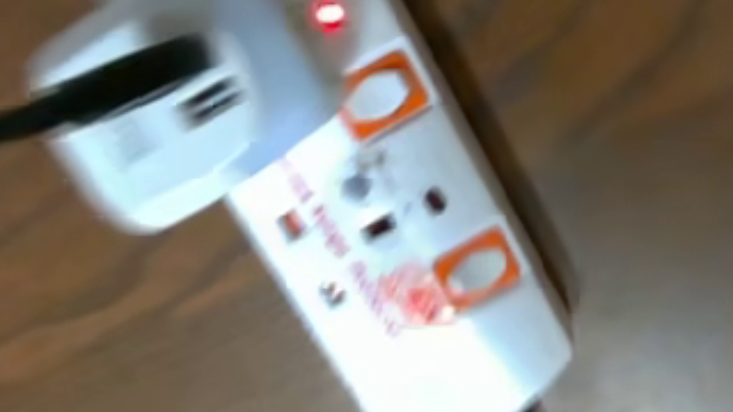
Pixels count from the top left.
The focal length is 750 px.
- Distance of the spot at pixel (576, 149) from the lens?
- Roughly 21.0 cm
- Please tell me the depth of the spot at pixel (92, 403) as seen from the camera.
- Roughly 28.6 cm
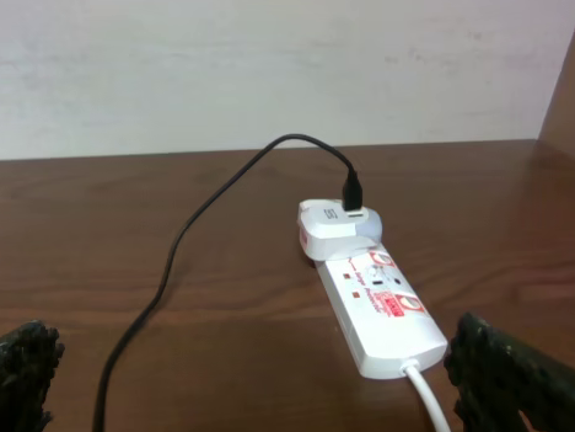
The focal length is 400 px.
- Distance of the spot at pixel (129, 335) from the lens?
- Roughly 30.1 cm
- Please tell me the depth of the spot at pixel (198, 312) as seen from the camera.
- Roughly 32.9 cm
